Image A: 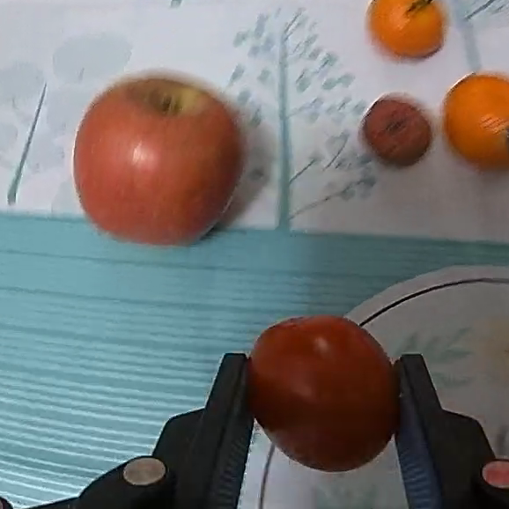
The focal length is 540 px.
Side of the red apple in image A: left.
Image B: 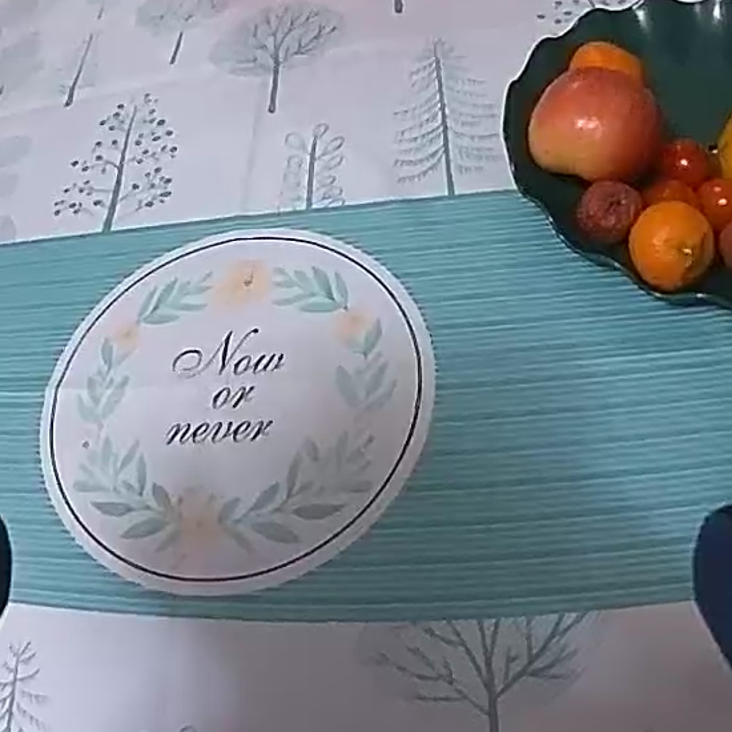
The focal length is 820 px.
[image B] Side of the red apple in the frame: right.
